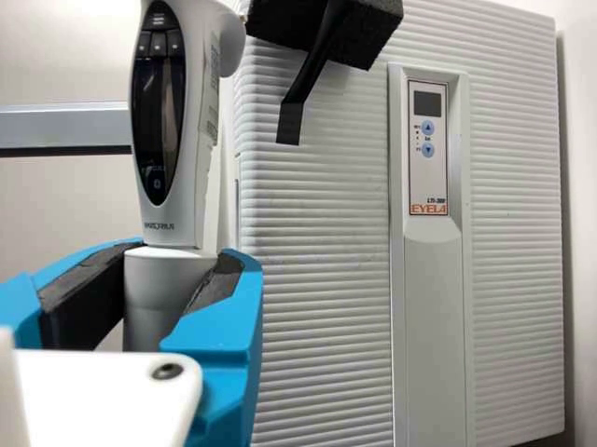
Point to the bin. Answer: not in the image
Can you see a pipette? True or false? Answer: true
